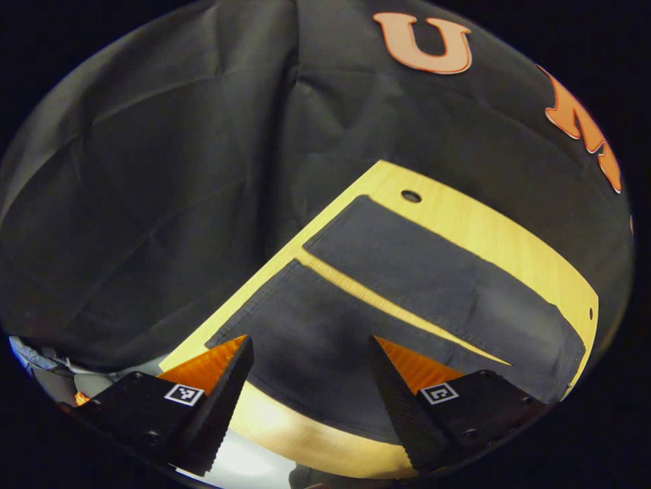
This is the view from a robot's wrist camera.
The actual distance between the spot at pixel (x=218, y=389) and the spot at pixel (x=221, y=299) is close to 36.0 inches.
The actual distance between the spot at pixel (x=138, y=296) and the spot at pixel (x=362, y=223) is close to 30.3 inches.
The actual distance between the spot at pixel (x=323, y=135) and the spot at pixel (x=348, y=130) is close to 3.7 inches.
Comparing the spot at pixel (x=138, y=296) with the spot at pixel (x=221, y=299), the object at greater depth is the spot at pixel (x=221, y=299).
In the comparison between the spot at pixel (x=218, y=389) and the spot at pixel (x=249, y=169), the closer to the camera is the spot at pixel (x=218, y=389).
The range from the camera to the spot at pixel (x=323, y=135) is 27.8 inches.
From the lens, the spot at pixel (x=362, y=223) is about 15.7 inches away.
